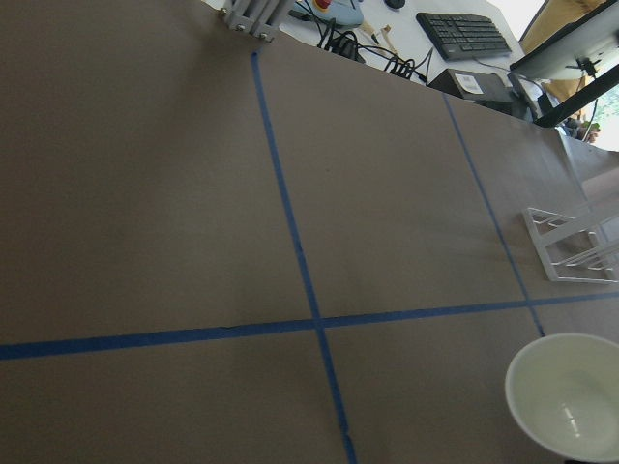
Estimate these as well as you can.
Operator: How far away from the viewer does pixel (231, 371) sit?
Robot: 14.8 in
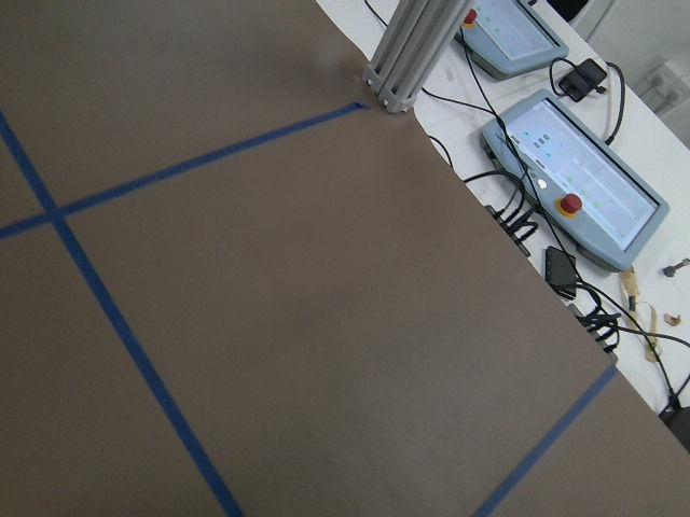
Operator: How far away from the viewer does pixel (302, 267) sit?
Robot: 18.2 in
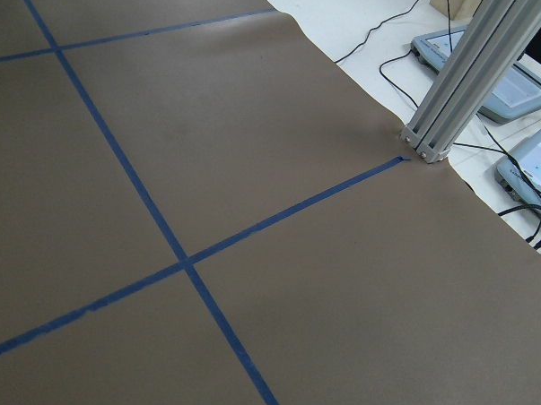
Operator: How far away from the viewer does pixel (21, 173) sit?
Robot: 18.3 in
